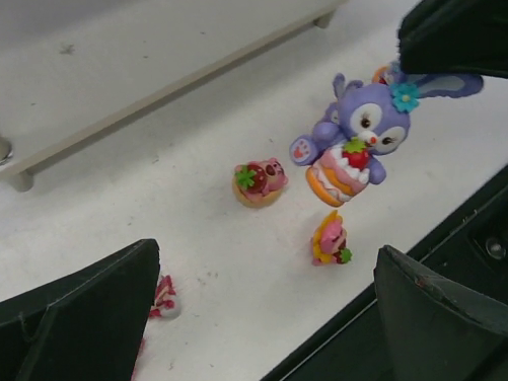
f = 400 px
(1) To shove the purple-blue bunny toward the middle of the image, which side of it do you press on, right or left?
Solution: right
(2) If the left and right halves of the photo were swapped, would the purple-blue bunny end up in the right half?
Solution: no
